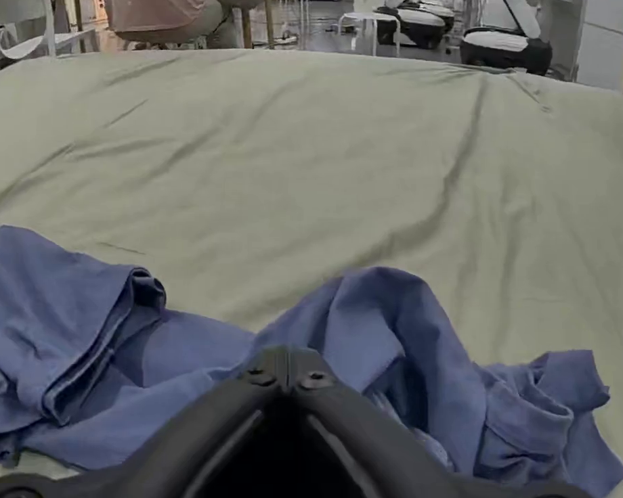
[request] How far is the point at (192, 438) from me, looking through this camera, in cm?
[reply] 7.0 centimetres
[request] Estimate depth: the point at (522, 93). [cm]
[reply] 69.5 centimetres
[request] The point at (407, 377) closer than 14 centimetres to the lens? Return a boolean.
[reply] false
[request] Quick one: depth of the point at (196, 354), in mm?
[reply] 210 millimetres
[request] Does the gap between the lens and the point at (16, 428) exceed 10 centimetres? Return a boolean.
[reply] true
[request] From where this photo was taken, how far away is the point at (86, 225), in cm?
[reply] 32.2 centimetres
